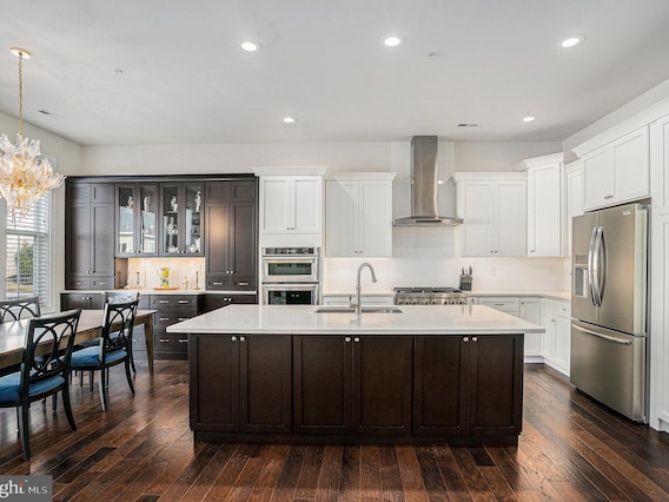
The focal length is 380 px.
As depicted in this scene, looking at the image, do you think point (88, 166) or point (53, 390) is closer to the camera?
point (53, 390)

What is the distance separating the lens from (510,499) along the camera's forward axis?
7.10 ft

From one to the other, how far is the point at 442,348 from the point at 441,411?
1.51 feet

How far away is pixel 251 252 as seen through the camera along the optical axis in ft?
17.6

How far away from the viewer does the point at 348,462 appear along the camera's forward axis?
8.47ft

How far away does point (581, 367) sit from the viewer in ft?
12.6

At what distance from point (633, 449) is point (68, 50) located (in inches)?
212

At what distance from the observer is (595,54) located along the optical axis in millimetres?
3125

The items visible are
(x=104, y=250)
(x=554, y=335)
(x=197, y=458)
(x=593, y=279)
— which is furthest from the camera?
(x=104, y=250)

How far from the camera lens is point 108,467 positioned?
259 cm

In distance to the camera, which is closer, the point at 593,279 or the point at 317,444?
the point at 317,444

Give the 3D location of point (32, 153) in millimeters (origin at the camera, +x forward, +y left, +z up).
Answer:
(3378, 2597, 837)

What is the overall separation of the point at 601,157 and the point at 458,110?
1.56 m

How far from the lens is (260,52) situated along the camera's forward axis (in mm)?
3197

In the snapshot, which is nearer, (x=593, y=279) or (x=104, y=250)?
(x=593, y=279)

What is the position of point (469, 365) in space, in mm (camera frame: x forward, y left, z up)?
(2731, -979, -832)

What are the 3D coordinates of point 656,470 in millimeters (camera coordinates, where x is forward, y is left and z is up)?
(2439, -2121, -1446)

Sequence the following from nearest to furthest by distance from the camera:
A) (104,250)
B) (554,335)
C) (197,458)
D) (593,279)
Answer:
1. (197,458)
2. (593,279)
3. (554,335)
4. (104,250)

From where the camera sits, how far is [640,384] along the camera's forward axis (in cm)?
312

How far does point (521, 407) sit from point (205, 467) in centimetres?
224

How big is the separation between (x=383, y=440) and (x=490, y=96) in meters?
3.50

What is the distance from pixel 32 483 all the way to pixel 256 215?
362cm

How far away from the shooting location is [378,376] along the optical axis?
9.11 feet
